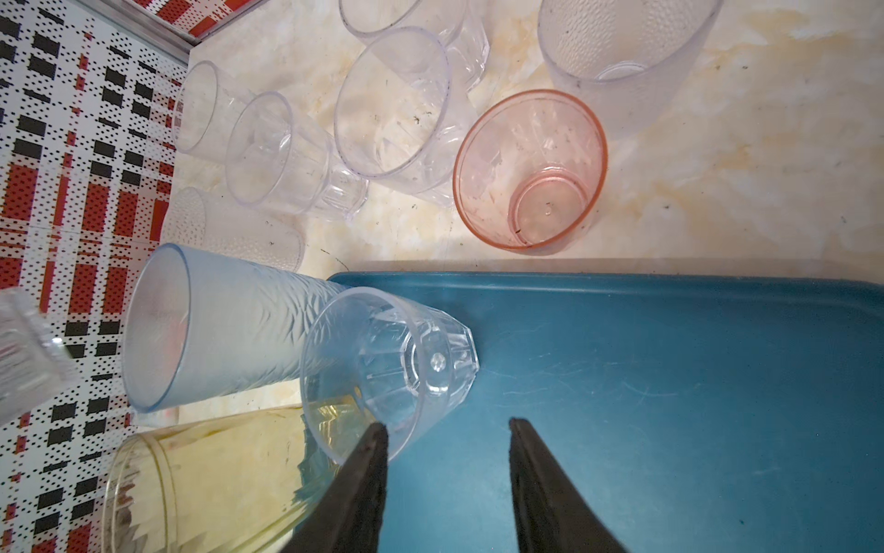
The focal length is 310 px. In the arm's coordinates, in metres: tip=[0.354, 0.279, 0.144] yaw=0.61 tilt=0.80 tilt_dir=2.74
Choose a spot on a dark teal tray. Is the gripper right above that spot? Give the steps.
Dark teal tray: pixel (698, 394)
Going straight down, the gripper lands at: (538, 389)
Error right in the picture ≈ 0.085 m
Error up in the picture ≈ 0.004 m
Picture right, in the arm's axes = (cos(yaw), sin(yaw)) = (cos(0.61), sin(0.61)) = (0.820, 0.573)
Picture up, in the arm's axes = (-sin(yaw), cos(yaw)) = (-0.573, 0.820)
Move = error right × picture right + error up × picture up = 0.085 × (0.820, 0.573) + 0.004 × (-0.573, 0.820) = (0.067, 0.052) m
New position = tip + move = (0.354, 0.279) + (0.067, 0.052) = (0.421, 0.331) m
Distance to move = √(0.067² + 0.052²) = 0.085 m
Lined up (within 0.02 m)? 0.085 ≥ 0.02, so no
